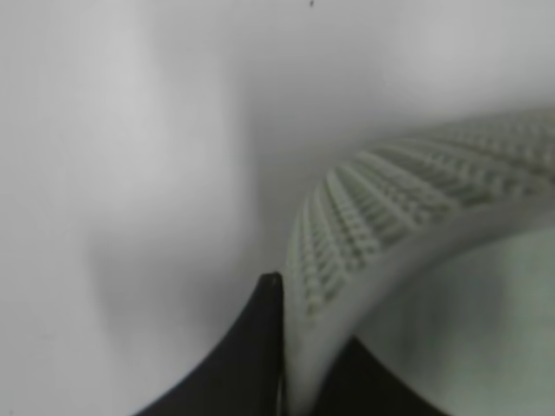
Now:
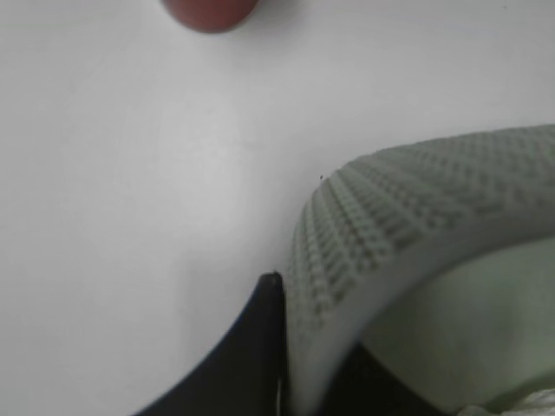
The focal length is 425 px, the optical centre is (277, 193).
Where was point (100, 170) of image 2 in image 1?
out of view
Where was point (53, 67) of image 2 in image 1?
out of view
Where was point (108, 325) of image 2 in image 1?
out of view
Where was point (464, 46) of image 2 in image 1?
out of view
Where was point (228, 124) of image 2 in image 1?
out of view
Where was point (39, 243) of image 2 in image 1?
out of view
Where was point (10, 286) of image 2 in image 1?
out of view
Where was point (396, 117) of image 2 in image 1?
out of view
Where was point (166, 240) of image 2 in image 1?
[60, 160]
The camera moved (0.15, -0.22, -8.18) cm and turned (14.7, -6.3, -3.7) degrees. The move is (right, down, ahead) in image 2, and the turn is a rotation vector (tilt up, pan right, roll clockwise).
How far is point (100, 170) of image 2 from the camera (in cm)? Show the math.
Same point in image 1: out of view, so can't triangulate
Depth ≈ 24.1 cm
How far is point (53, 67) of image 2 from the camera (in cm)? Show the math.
Same point in image 1: out of view, so can't triangulate
Depth ≈ 23.7 cm
